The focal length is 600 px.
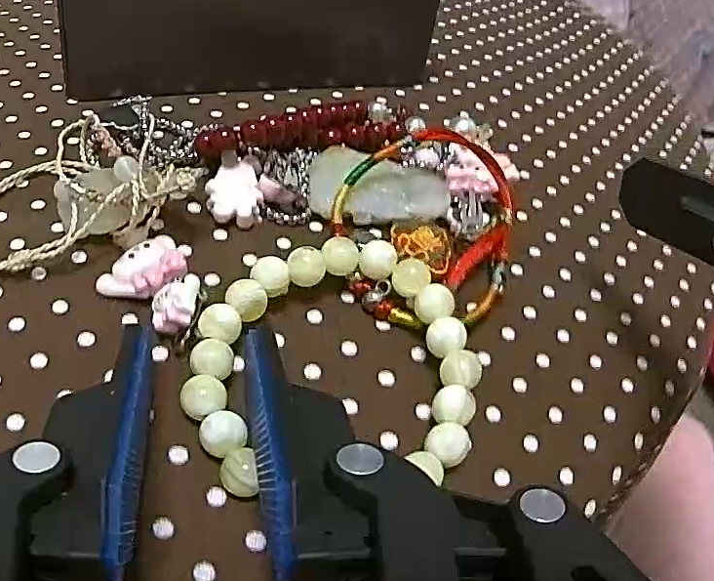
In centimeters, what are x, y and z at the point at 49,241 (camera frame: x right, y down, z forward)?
(-7.8, -1.1, 13.9)

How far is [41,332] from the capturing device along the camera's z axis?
12.3cm

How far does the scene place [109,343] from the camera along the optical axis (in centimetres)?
12.6

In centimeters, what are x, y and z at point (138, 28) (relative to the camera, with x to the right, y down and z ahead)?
(-6.9, -8.5, 17.4)

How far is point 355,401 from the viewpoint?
132mm

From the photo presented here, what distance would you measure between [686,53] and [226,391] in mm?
1088

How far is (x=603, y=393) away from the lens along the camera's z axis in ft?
0.488

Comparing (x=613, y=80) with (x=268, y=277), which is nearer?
(x=268, y=277)

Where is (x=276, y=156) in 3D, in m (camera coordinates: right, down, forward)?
(-0.023, -0.039, 0.172)

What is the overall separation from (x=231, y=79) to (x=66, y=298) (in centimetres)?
10.8

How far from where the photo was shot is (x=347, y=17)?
0.200 m

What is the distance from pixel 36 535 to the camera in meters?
0.063

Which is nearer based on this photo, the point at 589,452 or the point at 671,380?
the point at 589,452

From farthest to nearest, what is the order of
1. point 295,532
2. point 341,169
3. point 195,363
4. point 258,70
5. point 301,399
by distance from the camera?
point 258,70, point 341,169, point 195,363, point 301,399, point 295,532

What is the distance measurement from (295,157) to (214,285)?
0.051m

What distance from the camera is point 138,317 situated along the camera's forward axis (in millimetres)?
133

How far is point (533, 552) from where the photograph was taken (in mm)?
67

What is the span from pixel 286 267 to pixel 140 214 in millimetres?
39

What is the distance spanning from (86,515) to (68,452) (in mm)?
11

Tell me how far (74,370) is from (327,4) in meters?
0.148

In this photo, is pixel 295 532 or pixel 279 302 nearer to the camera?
pixel 295 532

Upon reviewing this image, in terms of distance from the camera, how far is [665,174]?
0.138m

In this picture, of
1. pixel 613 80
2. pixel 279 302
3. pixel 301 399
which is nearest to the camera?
pixel 301 399
